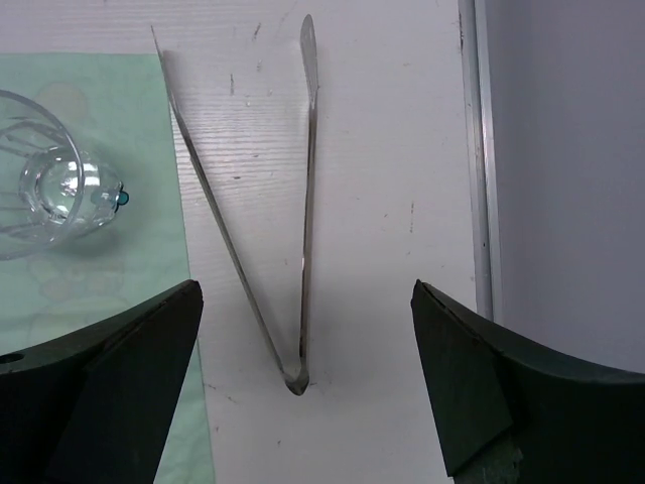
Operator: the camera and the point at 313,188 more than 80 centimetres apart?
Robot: No
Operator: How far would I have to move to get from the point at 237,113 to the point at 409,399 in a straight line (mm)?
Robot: 271 millimetres
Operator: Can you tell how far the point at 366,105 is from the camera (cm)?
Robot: 31.0 centimetres
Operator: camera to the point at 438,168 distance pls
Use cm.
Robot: 32.5 centimetres
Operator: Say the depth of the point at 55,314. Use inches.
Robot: 11.0 inches
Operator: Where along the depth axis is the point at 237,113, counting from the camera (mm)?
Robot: 293 millimetres
